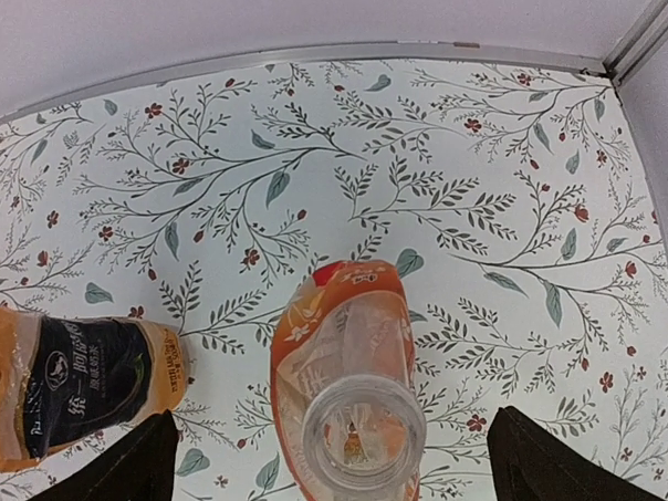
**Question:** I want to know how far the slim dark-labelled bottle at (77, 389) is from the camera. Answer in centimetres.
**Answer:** 13.6 centimetres from the camera.

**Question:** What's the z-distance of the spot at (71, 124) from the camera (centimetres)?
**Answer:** It's roughly 32.0 centimetres from the lens.

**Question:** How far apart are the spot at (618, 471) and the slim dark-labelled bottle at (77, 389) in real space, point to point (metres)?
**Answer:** Just about 0.408 metres.

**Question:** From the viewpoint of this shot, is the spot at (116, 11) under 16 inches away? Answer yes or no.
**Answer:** Yes

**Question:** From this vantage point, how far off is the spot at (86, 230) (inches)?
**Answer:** I'd say 11.4 inches.

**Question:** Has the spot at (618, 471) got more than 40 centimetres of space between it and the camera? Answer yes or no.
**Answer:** No

